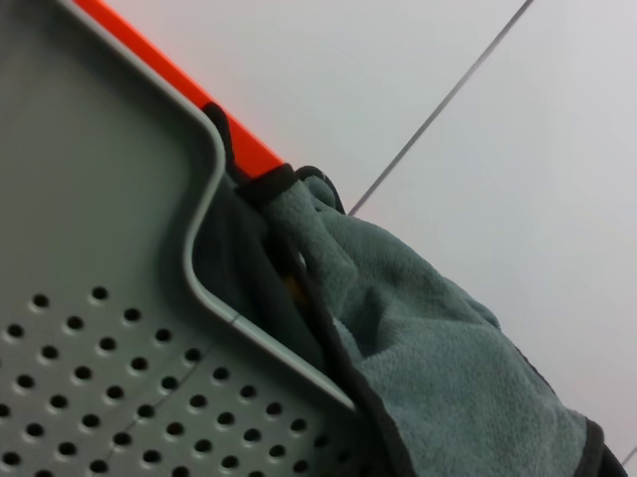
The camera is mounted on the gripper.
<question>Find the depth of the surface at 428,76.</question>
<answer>Approx. 43.7 centimetres</answer>
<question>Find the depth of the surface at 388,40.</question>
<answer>Approx. 42.4 centimetres</answer>
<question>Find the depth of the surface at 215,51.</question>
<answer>Approx. 38.8 centimetres</answer>
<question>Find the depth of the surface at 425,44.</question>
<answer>Approx. 43.3 centimetres</answer>
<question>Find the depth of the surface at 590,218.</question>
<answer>Approx. 49.9 centimetres</answer>
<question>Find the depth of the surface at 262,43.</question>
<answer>Approx. 39.7 centimetres</answer>
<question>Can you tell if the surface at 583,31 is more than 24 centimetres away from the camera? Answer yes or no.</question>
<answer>Yes</answer>
